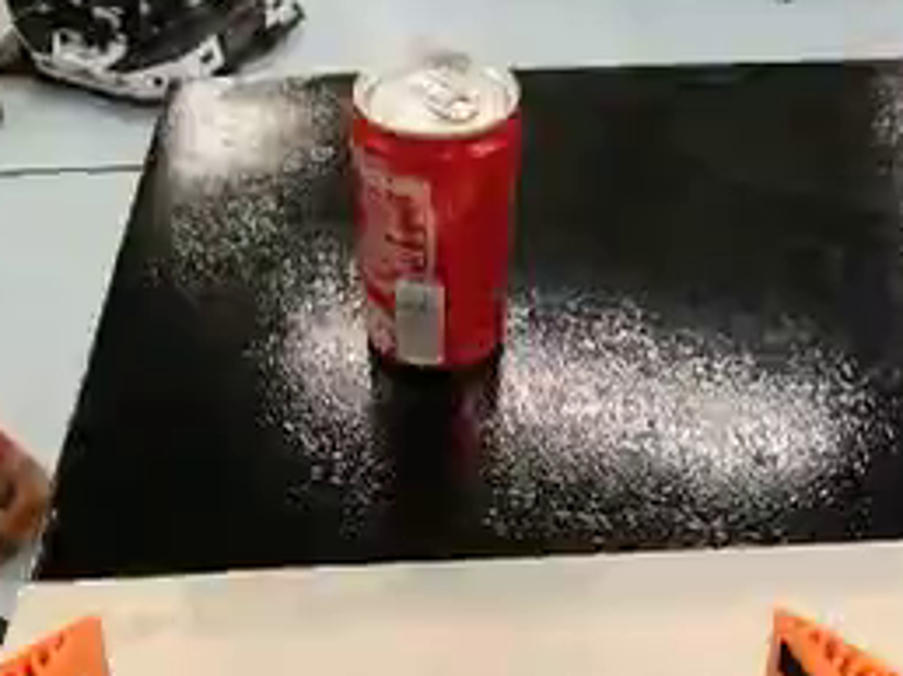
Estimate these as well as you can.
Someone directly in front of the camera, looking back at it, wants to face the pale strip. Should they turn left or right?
left
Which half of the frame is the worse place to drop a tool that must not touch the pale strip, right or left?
right
